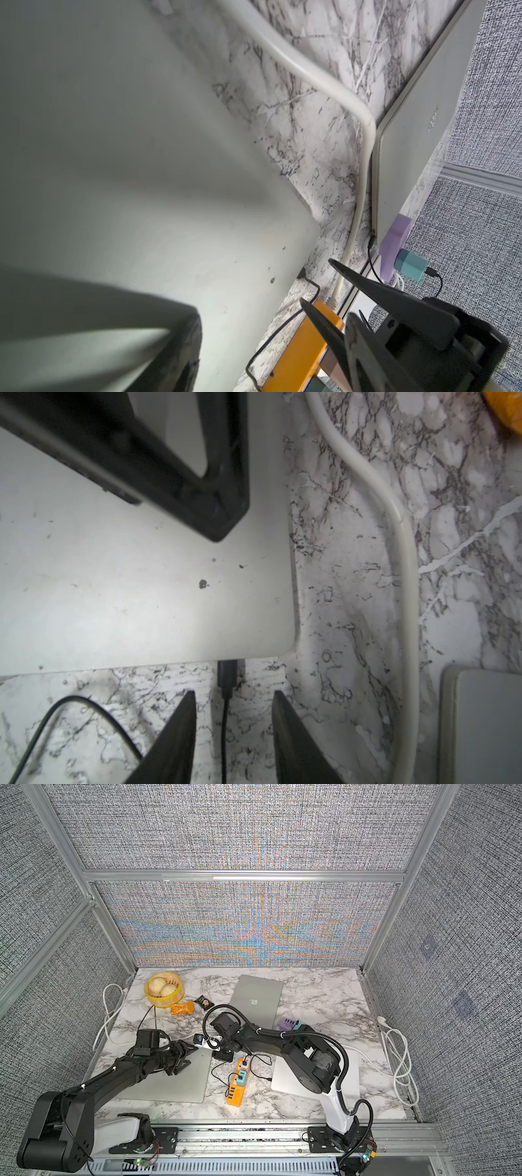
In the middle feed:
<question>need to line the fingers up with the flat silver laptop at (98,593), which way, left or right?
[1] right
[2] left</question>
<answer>[2]</answer>
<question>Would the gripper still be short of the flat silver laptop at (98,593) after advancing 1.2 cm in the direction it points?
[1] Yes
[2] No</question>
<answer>[1]</answer>
